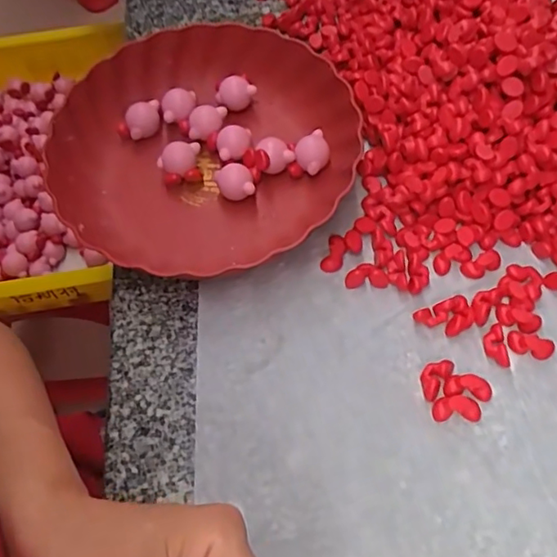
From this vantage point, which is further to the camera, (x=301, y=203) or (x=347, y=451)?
(x=301, y=203)

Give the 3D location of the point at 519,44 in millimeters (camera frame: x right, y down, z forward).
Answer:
(181, -175, 420)

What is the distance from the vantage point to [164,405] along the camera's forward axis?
39.1 centimetres

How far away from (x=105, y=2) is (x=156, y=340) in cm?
171.6

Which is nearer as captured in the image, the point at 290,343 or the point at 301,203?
the point at 290,343

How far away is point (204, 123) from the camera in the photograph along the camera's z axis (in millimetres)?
481

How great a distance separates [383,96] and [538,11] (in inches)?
5.19

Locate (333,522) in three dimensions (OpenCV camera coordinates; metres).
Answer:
(0.035, 0.155, 0.352)

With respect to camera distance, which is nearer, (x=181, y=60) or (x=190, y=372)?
(x=190, y=372)

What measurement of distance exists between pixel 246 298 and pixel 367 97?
0.663 ft

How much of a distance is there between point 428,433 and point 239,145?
0.27 m

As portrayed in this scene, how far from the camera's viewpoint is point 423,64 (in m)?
0.45

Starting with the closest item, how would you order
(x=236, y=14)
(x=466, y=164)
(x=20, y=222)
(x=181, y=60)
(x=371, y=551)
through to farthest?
(x=371, y=551) < (x=466, y=164) < (x=181, y=60) < (x=236, y=14) < (x=20, y=222)

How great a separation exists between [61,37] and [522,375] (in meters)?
0.76

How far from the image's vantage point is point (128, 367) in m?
0.41

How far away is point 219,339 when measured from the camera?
0.41m

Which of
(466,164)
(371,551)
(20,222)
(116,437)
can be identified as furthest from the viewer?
(20,222)

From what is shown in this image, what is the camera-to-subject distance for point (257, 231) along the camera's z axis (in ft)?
1.48

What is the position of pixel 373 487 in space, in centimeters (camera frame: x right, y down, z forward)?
(6.2, 13.6, 36.0)

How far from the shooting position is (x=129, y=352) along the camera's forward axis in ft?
1.35

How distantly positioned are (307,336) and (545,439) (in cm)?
17.3

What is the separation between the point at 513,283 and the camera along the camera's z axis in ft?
1.35

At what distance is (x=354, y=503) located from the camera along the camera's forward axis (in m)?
0.36
